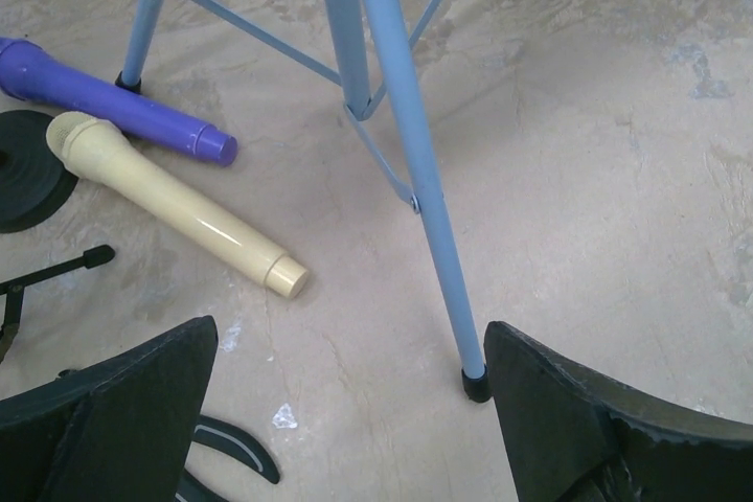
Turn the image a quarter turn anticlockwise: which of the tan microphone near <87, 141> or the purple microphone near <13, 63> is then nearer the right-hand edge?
the tan microphone

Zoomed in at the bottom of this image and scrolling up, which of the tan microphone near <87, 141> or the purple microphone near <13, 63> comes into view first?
the tan microphone

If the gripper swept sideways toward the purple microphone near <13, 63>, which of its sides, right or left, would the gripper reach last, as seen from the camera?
left

